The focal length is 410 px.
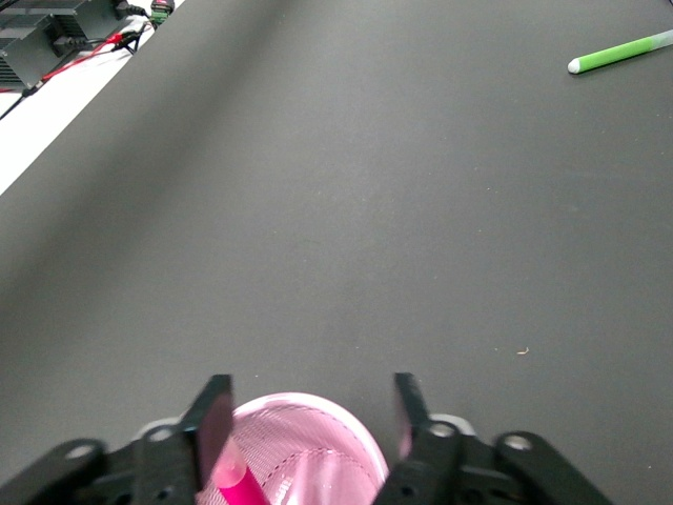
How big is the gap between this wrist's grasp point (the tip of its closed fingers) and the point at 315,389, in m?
0.119

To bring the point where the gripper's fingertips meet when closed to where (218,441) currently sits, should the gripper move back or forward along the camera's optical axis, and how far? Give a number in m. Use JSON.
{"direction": "back", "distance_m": 0.023}

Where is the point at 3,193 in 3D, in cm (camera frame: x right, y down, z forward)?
(-37.8, -7.2, 45.4)

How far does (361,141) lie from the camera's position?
431 millimetres

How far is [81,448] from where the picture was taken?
105 mm

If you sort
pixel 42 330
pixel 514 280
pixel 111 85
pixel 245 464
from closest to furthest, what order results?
pixel 245 464, pixel 514 280, pixel 42 330, pixel 111 85

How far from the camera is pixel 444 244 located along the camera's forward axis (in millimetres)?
340

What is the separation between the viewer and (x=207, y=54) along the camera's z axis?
58.9 cm

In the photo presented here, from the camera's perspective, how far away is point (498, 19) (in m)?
0.550

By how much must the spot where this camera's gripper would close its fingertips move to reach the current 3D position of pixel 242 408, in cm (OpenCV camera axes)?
(-3.4, 0.6, 1.9)

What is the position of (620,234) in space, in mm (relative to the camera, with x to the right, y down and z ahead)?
(226, -18, 325)

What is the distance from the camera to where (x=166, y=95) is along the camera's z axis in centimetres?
53.5

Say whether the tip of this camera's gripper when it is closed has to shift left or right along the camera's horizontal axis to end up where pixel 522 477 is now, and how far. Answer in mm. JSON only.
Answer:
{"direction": "right", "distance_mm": 53}

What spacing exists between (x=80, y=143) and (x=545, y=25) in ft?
1.991

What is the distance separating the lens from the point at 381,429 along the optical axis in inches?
10.17

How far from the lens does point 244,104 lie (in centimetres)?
49.9

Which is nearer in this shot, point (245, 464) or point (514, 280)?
point (245, 464)

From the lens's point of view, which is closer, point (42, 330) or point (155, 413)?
point (155, 413)

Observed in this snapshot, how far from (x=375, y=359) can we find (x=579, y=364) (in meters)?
0.136

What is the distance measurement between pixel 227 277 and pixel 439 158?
23.1cm

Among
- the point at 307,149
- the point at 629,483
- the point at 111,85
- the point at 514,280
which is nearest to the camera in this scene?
the point at 629,483

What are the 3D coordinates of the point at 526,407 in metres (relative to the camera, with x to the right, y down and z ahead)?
(0.118, 0.096, 0.257)

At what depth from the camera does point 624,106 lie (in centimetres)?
41.5

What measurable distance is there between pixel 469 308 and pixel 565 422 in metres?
0.093

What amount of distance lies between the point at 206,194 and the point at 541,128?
0.345 m

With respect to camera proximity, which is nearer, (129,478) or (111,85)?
(129,478)

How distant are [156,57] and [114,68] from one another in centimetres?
6.4
